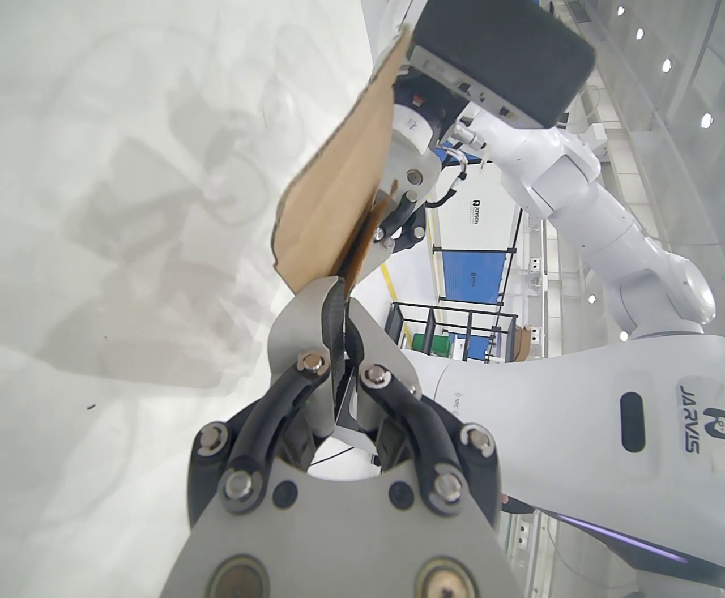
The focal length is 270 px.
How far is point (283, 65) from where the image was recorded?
272 millimetres

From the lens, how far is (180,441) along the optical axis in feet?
0.708

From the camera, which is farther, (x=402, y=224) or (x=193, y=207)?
(x=193, y=207)

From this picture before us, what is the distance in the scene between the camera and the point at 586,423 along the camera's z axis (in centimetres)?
32.3

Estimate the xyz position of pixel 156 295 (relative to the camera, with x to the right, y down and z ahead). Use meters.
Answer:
(-0.135, -0.006, 0.188)

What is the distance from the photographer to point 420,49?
0.323 feet

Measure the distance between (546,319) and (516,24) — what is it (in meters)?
5.804

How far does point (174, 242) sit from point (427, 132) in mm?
197

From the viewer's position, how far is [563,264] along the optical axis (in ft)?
15.104

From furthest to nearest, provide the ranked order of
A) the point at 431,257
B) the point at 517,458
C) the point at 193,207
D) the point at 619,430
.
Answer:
the point at 431,257, the point at 517,458, the point at 619,430, the point at 193,207

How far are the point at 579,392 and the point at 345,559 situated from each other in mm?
442

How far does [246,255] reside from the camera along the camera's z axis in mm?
262

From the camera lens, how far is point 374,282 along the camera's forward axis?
2208 mm

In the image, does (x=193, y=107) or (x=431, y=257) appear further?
(x=431, y=257)

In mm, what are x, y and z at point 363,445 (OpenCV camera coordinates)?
(39, 320, 604)

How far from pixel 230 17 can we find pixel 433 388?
21.66 inches

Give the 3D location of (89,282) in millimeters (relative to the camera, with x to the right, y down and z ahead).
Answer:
(-151, -12, 151)

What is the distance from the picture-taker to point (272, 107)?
0.877 ft

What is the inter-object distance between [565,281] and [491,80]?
587.1 cm

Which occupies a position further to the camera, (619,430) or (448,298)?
(448,298)

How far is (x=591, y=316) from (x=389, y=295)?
3.843 m

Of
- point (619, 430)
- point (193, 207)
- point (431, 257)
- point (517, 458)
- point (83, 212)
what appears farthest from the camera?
point (431, 257)

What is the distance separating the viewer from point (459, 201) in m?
3.404
